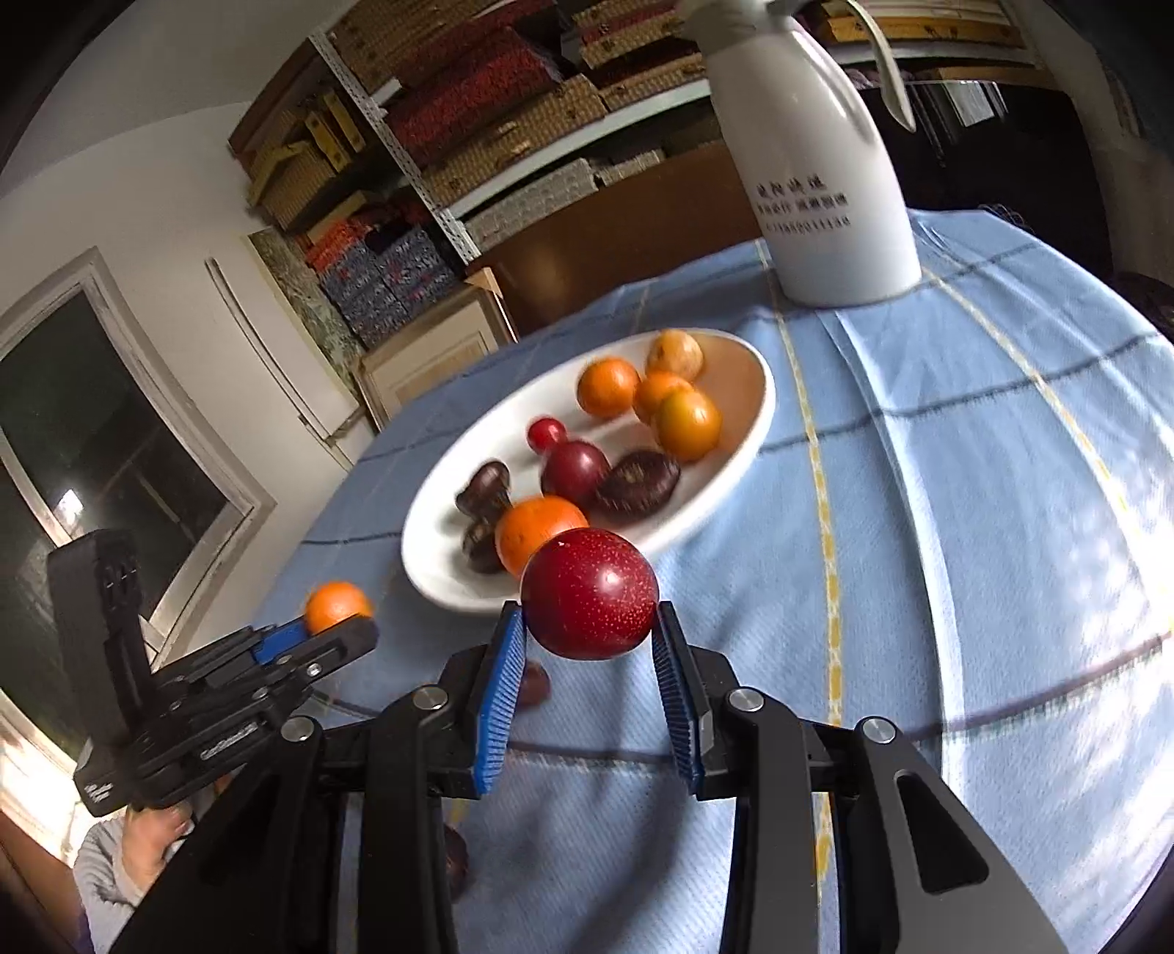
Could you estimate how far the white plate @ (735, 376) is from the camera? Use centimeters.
26.3 centimeters from the camera.
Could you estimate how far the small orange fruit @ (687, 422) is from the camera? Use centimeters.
22.6 centimeters from the camera.
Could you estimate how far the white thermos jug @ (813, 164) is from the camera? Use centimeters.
22.9 centimeters from the camera.
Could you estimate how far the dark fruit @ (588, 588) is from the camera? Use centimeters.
10.9 centimeters from the camera.
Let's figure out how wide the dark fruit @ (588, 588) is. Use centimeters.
It's about 3.5 centimeters across.
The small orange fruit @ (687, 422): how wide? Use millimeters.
I'd put it at 36 millimeters.
